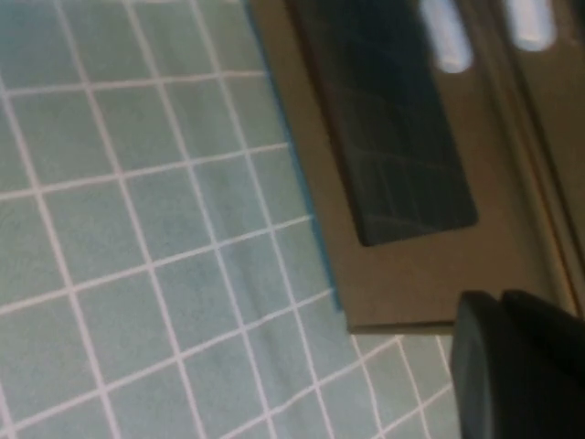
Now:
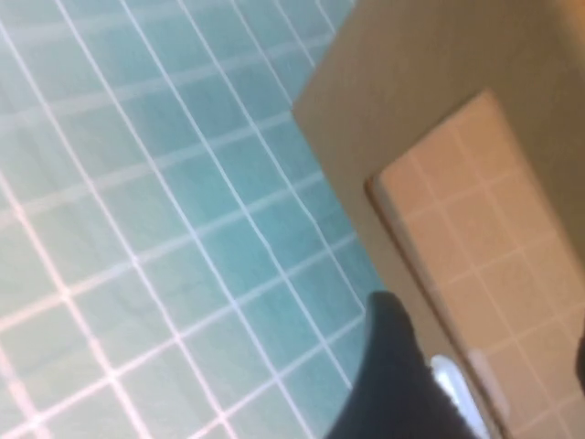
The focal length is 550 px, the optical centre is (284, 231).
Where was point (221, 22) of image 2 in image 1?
out of view
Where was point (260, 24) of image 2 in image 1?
out of view
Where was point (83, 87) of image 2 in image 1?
out of view
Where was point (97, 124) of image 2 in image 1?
out of view
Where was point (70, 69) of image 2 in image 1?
out of view
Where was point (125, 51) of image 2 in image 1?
out of view
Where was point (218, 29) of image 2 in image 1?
out of view
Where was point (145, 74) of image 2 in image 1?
out of view
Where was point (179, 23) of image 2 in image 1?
out of view
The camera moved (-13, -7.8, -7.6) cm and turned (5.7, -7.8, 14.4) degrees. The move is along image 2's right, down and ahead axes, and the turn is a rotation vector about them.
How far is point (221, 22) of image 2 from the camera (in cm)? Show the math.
Match in image 1: out of view, so can't triangulate
Depth ≈ 34.1 cm
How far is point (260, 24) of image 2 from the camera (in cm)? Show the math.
Match in image 1: out of view, so can't triangulate
Depth ≈ 35.5 cm
